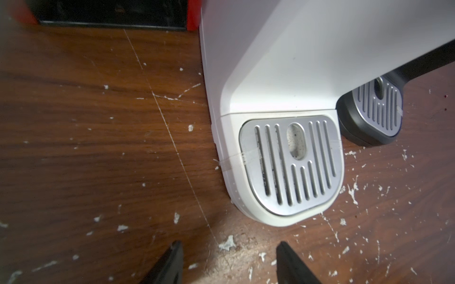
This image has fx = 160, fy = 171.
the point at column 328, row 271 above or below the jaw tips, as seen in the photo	Below.
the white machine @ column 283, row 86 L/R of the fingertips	Right.
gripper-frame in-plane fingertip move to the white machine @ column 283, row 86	Right by 1.5 inches, up by 3.0 inches.
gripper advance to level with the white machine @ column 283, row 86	2.0 inches.
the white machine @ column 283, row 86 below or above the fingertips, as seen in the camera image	Above.
